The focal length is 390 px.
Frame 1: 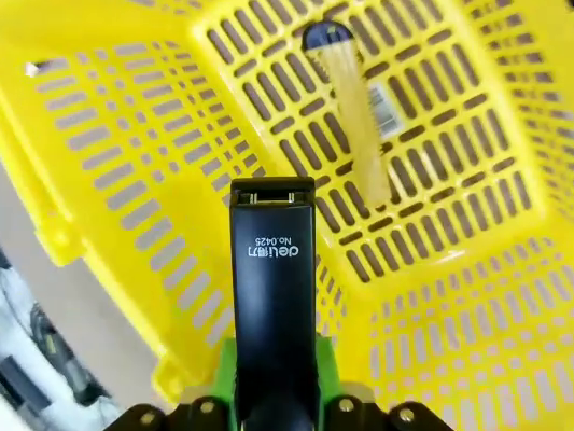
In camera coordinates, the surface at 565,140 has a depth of 205 mm.
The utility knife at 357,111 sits 274 mm from the camera.
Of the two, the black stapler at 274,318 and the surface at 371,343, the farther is the surface at 371,343.
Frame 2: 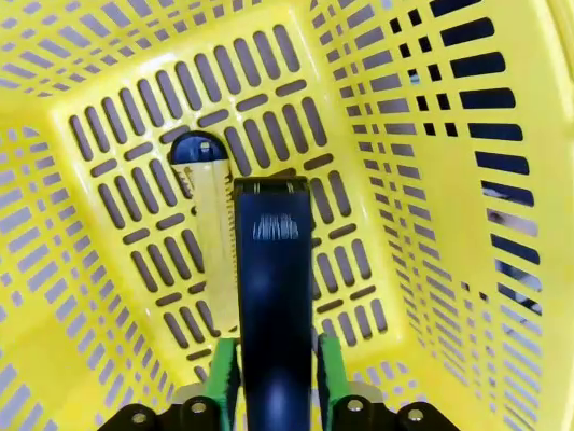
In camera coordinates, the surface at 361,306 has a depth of 298 mm.
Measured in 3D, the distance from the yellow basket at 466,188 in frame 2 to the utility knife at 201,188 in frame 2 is 157 mm.
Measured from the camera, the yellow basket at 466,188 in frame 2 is 161 mm away.
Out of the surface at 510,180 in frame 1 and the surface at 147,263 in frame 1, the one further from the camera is the surface at 510,180 in frame 1.
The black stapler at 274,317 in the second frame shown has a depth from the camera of 124 mm.
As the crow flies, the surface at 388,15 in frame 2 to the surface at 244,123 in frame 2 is 126 mm.
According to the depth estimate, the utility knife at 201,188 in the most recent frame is 244 mm from the camera.
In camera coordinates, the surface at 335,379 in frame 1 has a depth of 109 mm.
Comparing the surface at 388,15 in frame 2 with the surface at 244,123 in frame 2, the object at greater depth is the surface at 244,123 in frame 2.
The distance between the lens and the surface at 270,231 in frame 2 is 121 mm.
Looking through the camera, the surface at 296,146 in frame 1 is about 305 mm away.
